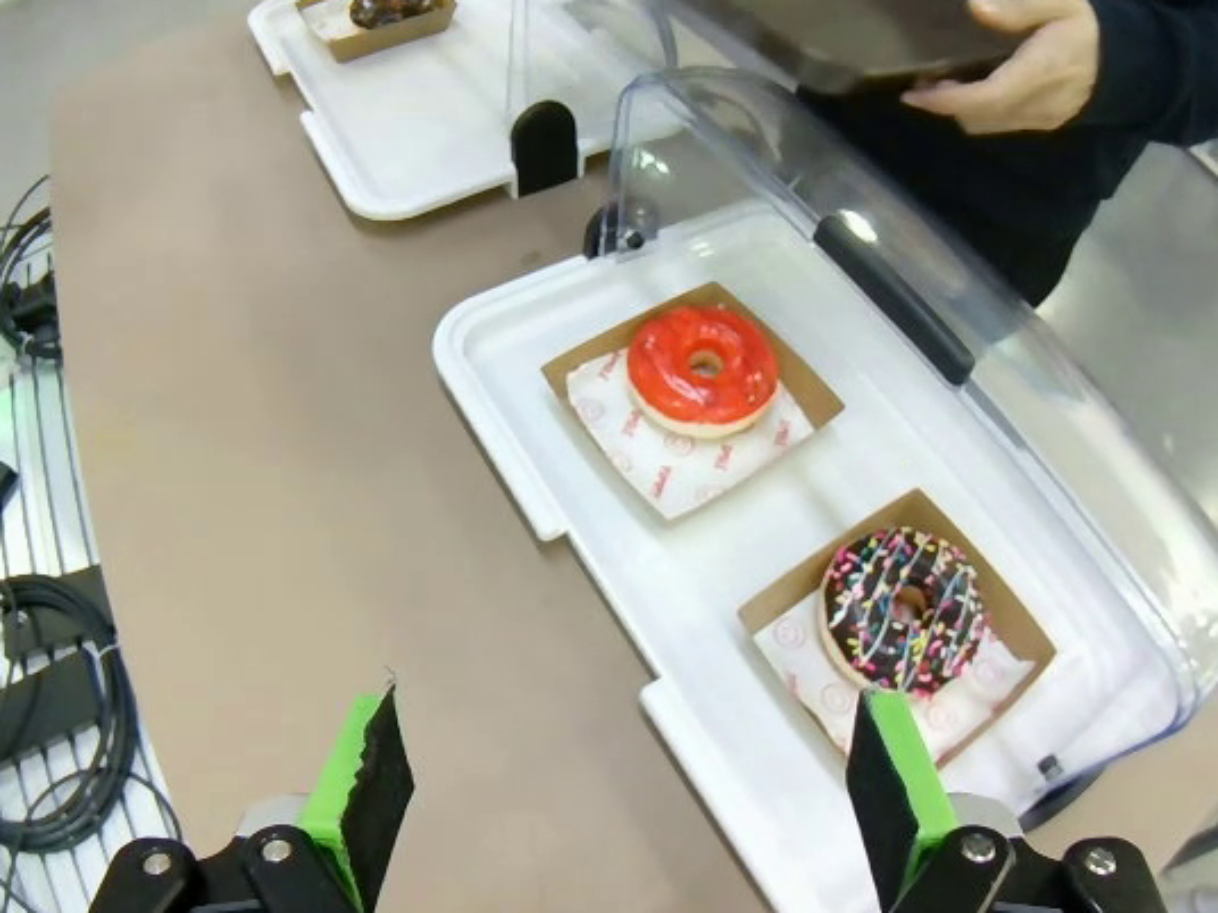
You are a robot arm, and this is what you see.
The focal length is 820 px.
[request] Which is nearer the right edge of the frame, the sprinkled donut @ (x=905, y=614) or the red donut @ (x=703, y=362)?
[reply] the sprinkled donut
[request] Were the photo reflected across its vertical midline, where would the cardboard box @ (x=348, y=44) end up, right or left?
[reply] right
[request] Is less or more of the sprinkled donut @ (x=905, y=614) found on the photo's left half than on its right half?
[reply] less
